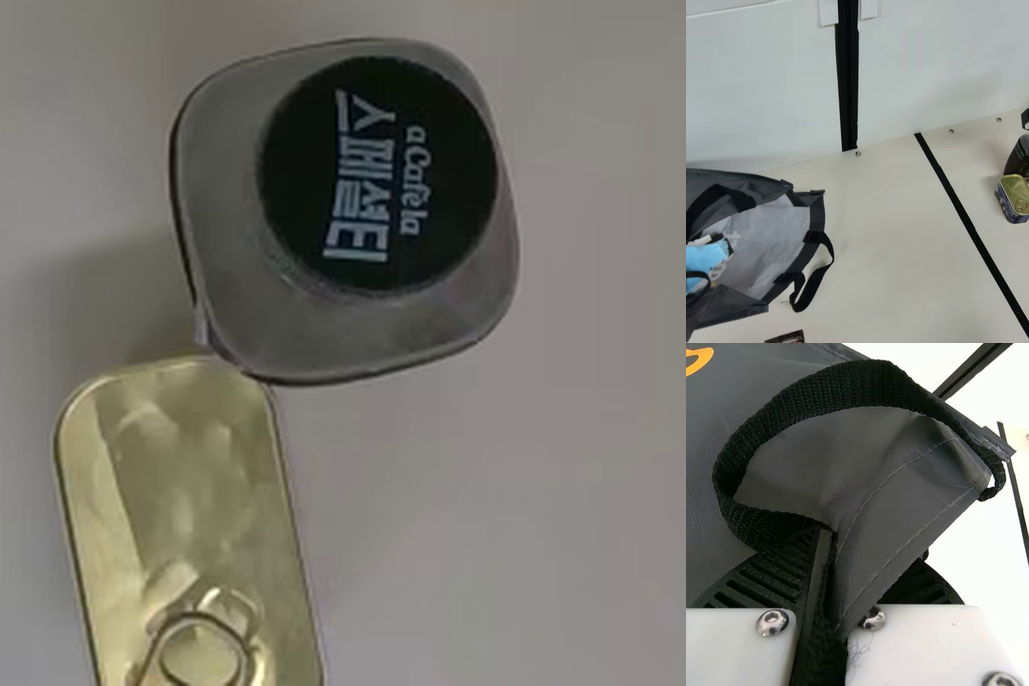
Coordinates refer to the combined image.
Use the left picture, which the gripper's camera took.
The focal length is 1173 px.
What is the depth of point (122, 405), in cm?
28.7
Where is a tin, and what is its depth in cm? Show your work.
Pixel: (191, 560)
Edge pixels: (80, 584), (298, 542)
Apparent size = sqrt((298 - 80)**2 + (584 - 542)**2) = 222 px
Actual size ~ 5.4 cm
Depth = focal length * actual size / apparent size = 1173 * 5.4 / 222 = 28.5 cm
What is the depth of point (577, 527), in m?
0.35
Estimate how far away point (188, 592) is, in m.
0.29
